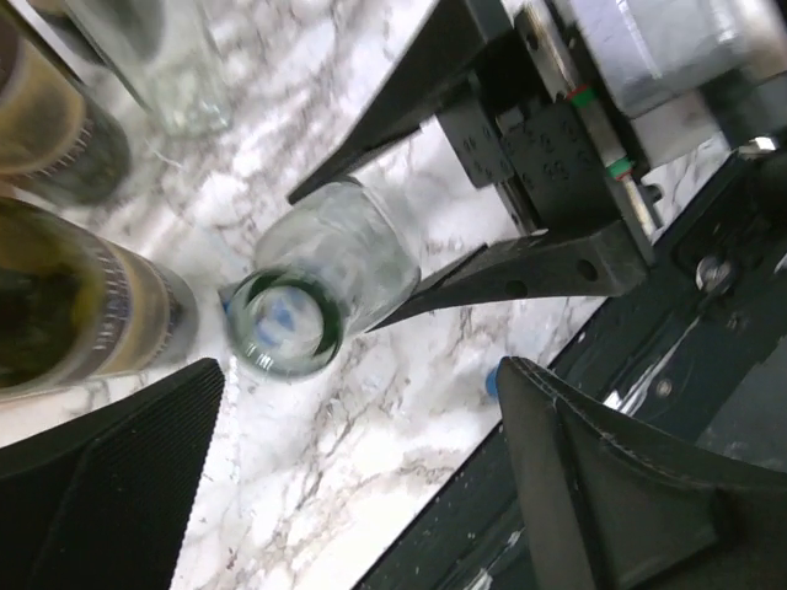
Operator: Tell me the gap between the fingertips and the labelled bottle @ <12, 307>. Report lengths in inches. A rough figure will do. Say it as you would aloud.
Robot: four inches
